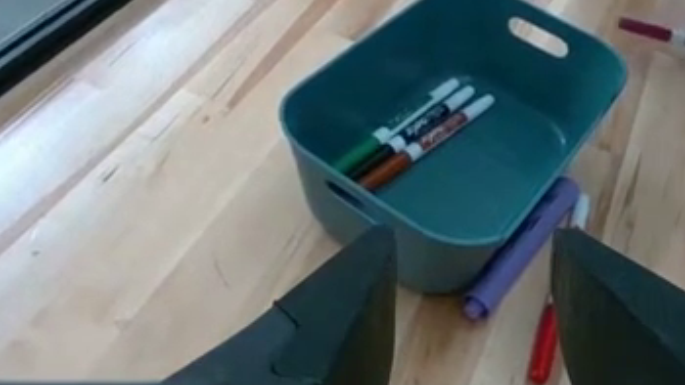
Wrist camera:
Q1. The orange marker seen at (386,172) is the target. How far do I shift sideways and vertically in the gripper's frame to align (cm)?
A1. You'd move 4 cm to the left and 10 cm down.

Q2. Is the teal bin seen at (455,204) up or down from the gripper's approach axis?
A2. In gripper coordinates, the vertical direction toward the teal bin seen at (455,204) is down.

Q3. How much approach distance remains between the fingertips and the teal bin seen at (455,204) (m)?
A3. 0.28 m forward.

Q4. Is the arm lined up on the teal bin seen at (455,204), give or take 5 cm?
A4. no

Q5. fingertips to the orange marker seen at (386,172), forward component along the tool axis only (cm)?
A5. It's 29 cm.

